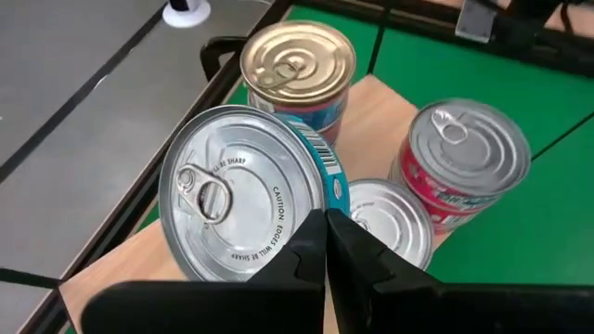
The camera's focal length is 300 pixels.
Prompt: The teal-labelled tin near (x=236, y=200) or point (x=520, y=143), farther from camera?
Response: Point (x=520, y=143).

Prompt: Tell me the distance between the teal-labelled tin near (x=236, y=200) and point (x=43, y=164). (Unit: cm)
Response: 172 centimeters.

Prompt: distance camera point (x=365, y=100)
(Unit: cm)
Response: 36 centimeters.

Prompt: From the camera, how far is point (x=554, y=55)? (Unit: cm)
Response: 44 centimeters.

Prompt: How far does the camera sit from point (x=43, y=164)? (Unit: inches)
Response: 55 inches.

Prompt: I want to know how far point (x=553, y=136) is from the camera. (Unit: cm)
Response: 39 centimeters.

